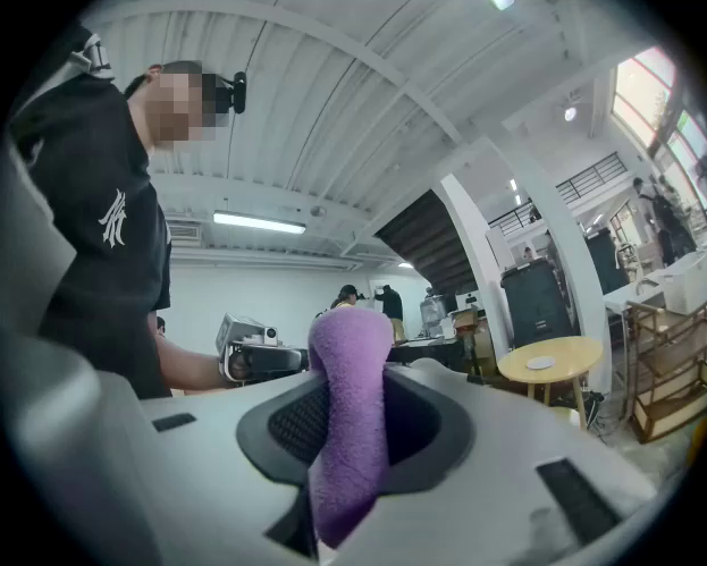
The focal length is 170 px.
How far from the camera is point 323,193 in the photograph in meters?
1.89

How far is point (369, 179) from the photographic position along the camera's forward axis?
1.94 meters

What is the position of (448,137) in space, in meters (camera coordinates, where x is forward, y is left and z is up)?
(1.374, -1.028, 1.578)

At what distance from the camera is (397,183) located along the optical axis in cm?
203.2

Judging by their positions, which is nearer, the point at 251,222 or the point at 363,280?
the point at 251,222

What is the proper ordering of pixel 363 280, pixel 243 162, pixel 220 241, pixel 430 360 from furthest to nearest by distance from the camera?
1. pixel 363 280
2. pixel 220 241
3. pixel 243 162
4. pixel 430 360

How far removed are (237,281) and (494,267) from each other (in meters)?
3.89

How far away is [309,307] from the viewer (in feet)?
10.15

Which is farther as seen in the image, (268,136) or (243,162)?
(243,162)

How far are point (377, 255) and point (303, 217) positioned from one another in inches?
69.73

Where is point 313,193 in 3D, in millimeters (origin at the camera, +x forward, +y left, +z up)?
(2001, 505, 1132)

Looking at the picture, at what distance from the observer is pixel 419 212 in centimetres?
246.2

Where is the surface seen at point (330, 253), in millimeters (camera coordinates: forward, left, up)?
(3588, 481, 625)

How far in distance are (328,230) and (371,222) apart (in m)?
0.76

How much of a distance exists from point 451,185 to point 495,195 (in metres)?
4.44

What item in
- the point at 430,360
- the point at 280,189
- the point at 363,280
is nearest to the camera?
the point at 430,360

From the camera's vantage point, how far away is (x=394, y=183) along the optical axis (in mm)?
2045

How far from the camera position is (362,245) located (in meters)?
3.25

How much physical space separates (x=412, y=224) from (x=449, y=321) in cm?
163.1

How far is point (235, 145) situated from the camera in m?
1.15

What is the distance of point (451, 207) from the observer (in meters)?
1.70

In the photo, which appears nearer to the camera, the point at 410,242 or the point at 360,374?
the point at 360,374

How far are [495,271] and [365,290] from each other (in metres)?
2.63
